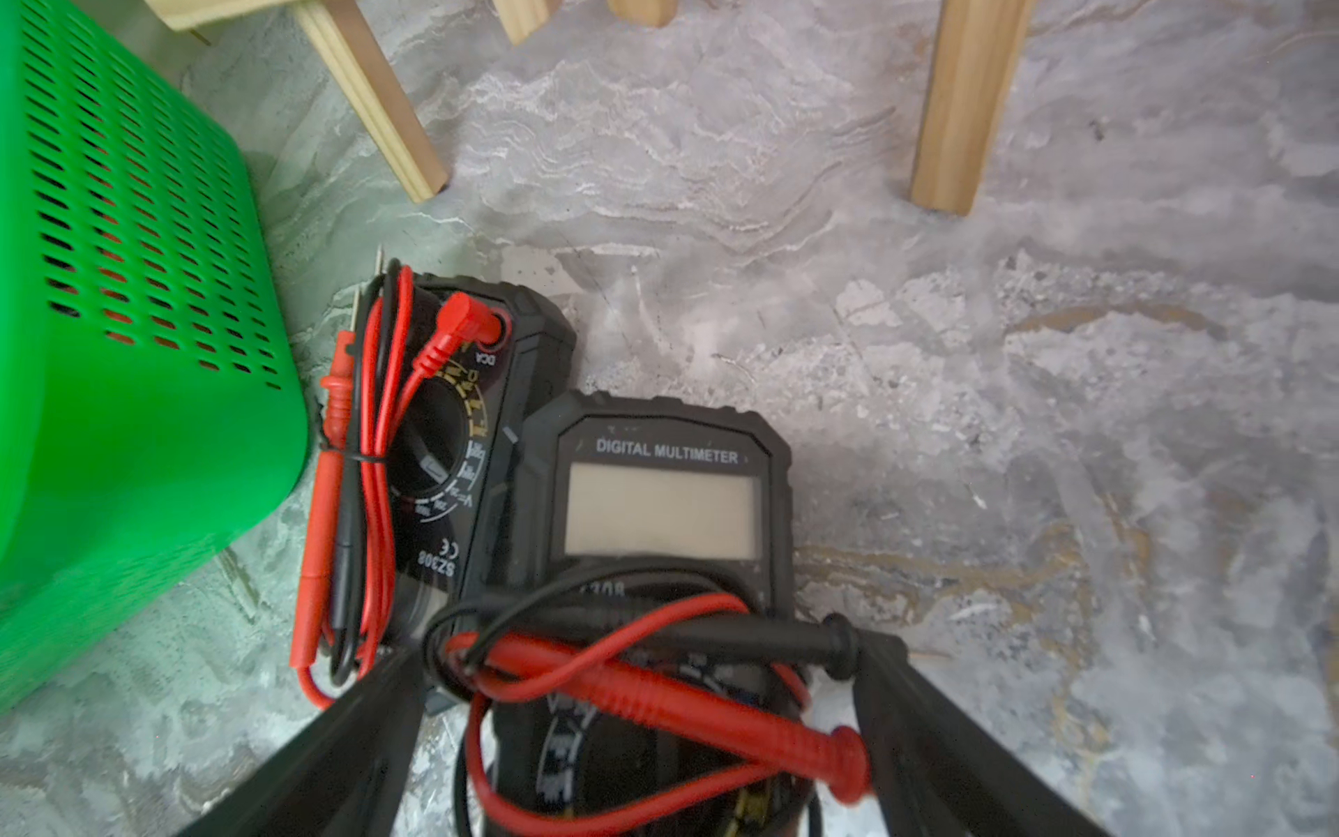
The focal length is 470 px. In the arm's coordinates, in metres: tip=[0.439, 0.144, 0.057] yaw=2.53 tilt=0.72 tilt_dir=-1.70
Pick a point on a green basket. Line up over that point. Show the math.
Green basket: at (150, 390)
Where the gripper would land: (647, 680)
Offset right in the image ≈ -0.153 m
Offset up in the image ≈ 0.062 m
Image right, in the arm's axes = (cos(yaw), sin(yaw)) = (cos(2.53), sin(2.53)) = (-0.819, 0.574)
Image up, in the arm's axes = (-sin(yaw), cos(yaw)) = (-0.574, -0.819)
Move = offset right × image right + offset up × image up = -0.153 × (-0.819, 0.574) + 0.062 × (-0.574, -0.819) = (0.090, -0.139) m
Target = tip + move = (0.439, 0.144) + (0.090, -0.139) = (0.529, 0.005) m
Distance to move = √(0.090² + (-0.139)²) = 0.166 m
Lined up before the move (within 0.02 m)? 0.166 ≥ 0.02, so no
